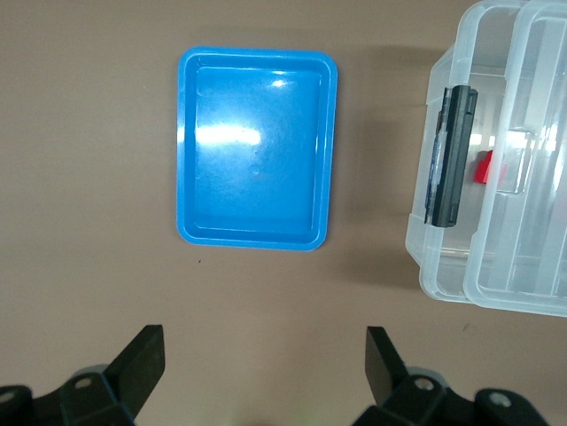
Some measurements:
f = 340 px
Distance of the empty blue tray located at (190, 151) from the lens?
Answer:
Approximately 60 cm.
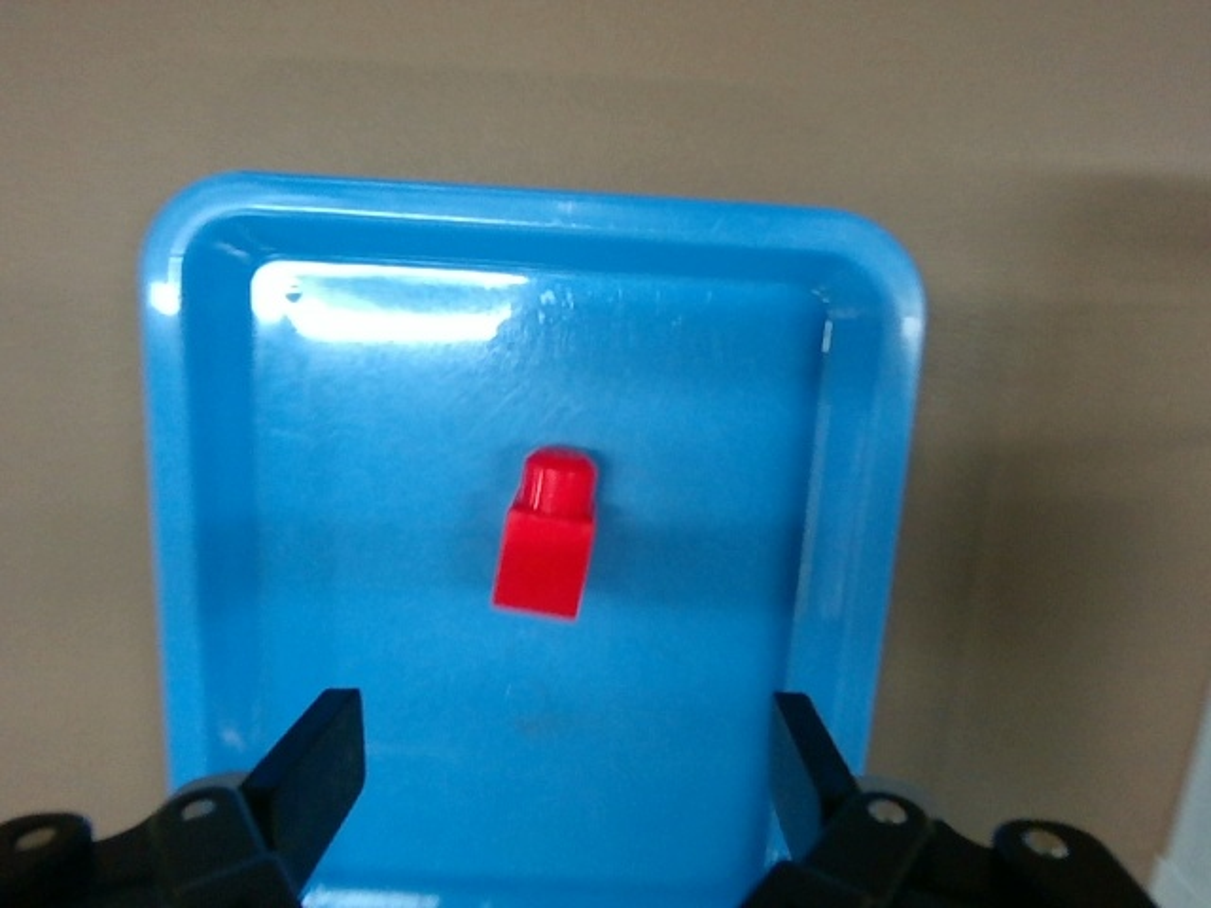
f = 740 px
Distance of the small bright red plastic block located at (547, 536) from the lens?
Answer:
Approximately 26 cm.
